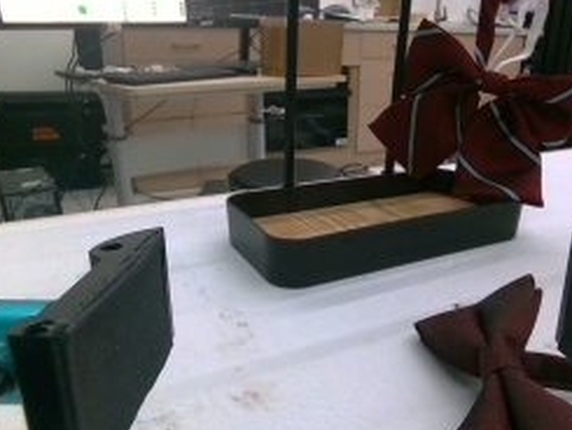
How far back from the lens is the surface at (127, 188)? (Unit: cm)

It's roughly 184.3 cm from the lens.

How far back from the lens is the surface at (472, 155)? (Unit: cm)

It's roughly 36.9 cm from the lens.

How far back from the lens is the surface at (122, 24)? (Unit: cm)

It's roughly 166.4 cm from the lens.

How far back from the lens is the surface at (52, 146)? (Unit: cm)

It's roughly 261.8 cm from the lens.

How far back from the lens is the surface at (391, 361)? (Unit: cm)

It's roughly 22.5 cm from the lens.

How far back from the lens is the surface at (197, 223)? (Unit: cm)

It's roughly 39.7 cm from the lens.

